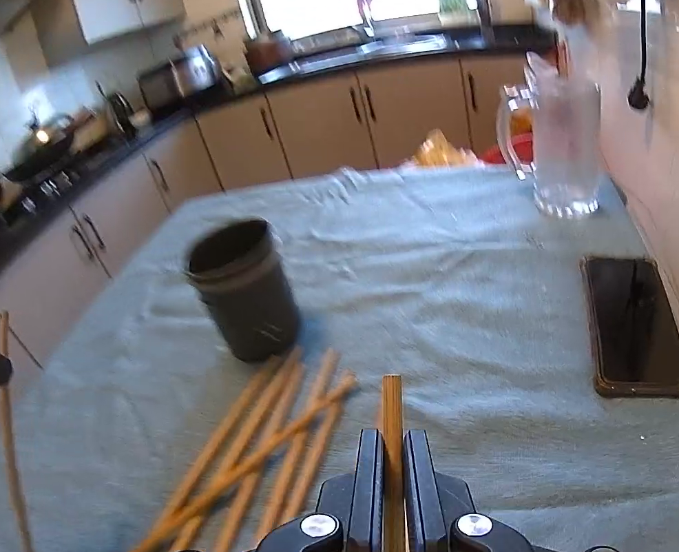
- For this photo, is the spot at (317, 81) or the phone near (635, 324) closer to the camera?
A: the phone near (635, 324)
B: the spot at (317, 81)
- A
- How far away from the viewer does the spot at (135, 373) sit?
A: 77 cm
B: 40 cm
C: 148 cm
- B
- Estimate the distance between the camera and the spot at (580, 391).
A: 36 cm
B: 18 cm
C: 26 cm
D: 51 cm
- C
